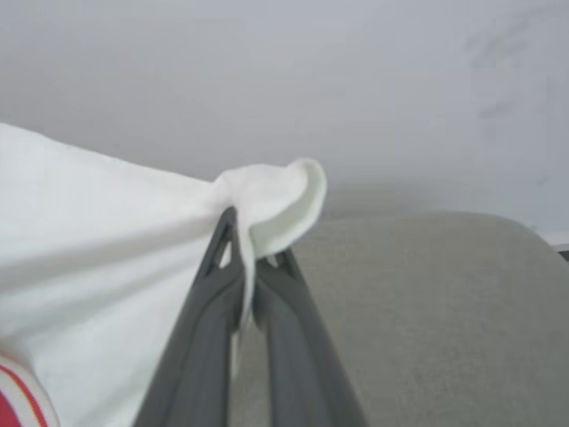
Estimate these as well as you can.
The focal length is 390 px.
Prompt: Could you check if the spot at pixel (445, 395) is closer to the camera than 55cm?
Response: yes

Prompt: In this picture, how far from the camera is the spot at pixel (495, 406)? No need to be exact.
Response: 29cm

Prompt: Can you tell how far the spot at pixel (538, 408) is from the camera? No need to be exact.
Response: 29cm

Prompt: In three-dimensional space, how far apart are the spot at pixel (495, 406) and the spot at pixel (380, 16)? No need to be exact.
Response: 37cm

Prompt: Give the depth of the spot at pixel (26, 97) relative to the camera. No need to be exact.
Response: 42cm

